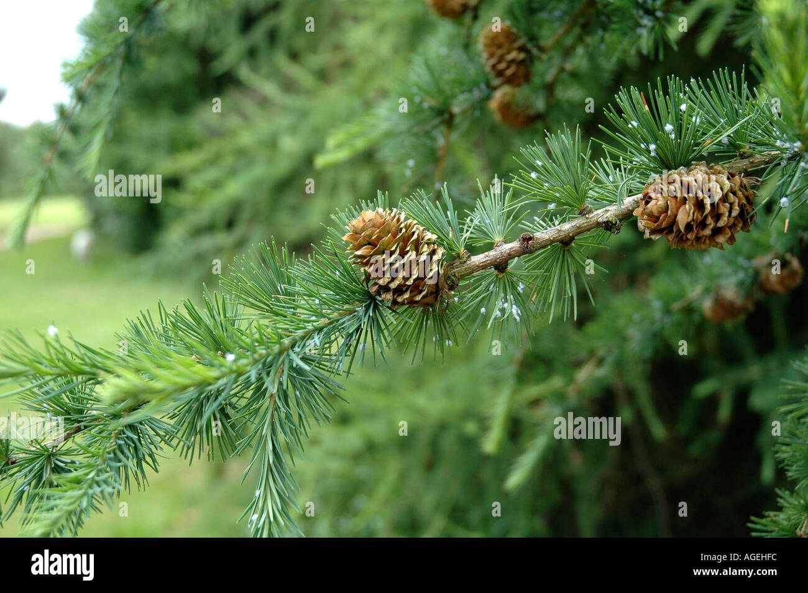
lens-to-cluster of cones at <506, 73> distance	10.6 inches.
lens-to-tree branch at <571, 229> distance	7.6 inches.
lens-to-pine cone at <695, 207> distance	7.2 inches.
